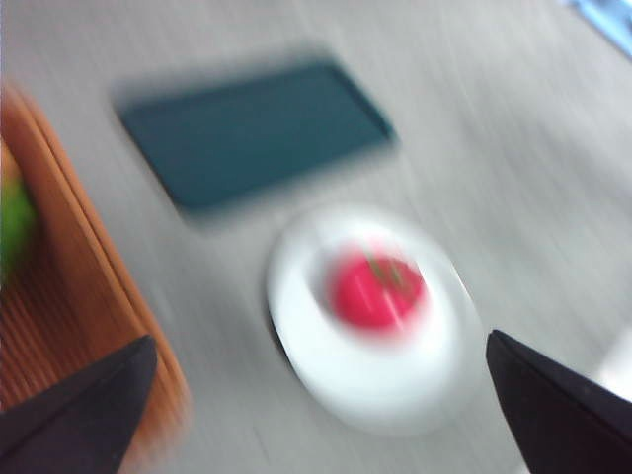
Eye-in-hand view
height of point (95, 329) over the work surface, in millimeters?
approximately 23 mm
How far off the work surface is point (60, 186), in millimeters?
approximately 64 mm
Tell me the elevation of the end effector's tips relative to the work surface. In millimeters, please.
approximately 232 mm
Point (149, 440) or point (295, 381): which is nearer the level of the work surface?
point (295, 381)
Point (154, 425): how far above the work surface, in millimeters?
approximately 61 mm
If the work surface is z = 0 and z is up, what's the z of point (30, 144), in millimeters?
approximately 55 mm
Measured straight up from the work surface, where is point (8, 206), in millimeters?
approximately 43 mm
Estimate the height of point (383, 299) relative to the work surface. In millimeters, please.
approximately 47 mm
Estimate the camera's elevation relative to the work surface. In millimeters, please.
approximately 348 mm
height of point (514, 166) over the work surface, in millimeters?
approximately 0 mm
